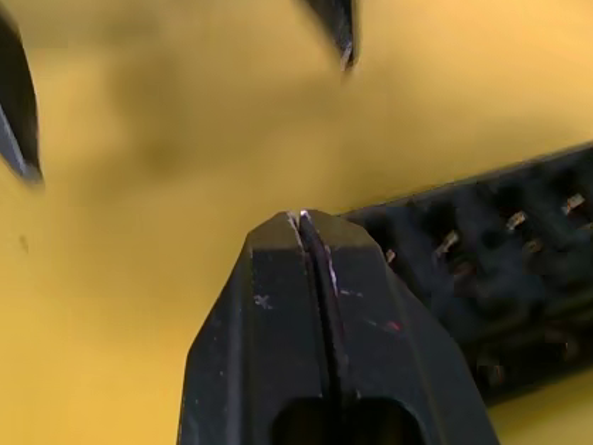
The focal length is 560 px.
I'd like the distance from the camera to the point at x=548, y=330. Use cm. 12.8 centimeters
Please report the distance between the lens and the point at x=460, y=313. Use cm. 12.2 centimeters
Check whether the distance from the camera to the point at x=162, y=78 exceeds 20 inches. no
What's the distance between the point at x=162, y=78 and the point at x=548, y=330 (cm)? 14.1 centimeters
